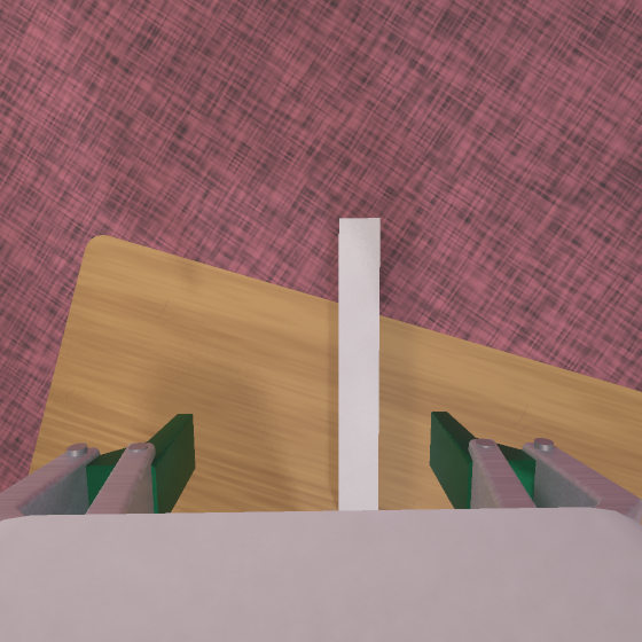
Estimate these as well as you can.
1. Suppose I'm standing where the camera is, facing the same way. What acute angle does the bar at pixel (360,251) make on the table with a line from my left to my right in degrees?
90 deg
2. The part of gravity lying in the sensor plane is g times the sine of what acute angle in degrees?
4 deg
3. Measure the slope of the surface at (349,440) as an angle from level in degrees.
0 deg
